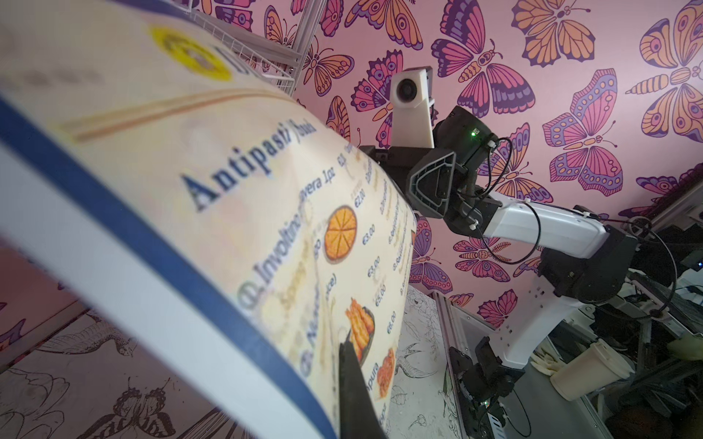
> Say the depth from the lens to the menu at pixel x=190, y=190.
Roughly 49 millimeters from the viewpoint.
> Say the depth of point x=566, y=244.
Roughly 377 millimeters from the viewpoint.
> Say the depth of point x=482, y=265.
Roughly 802 millimeters from the viewpoint.
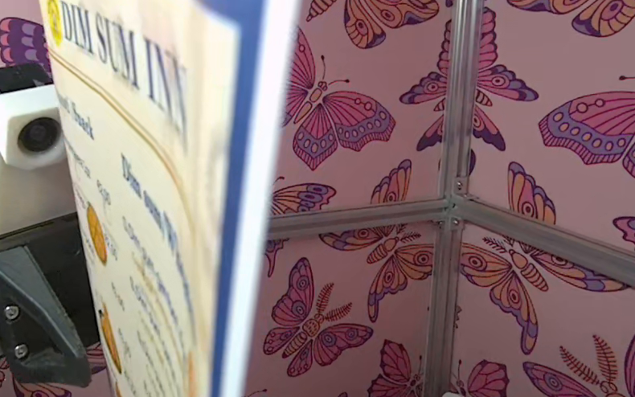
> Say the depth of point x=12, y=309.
Roughly 240 millimeters from the viewpoint.
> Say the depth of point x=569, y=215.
Roughly 870 millimeters from the viewpoint.
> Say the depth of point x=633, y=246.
Roughly 800 millimeters from the viewpoint.
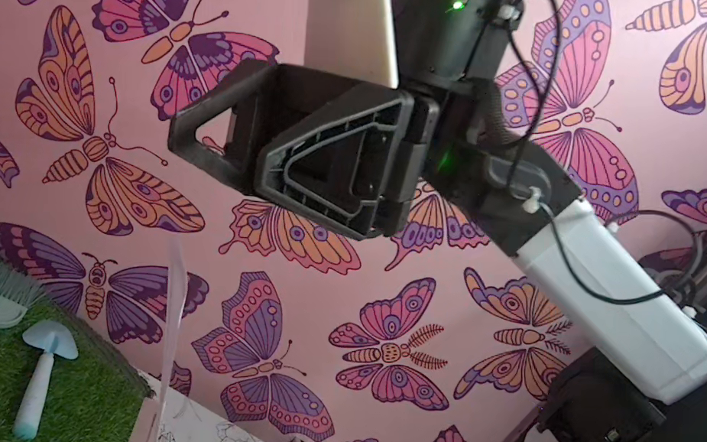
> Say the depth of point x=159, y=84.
Roughly 622 millimeters from the viewpoint.
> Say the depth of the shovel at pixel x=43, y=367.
Roughly 540 millimeters from the viewpoint.
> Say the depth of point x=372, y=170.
Roughly 245 millimeters from the viewpoint.
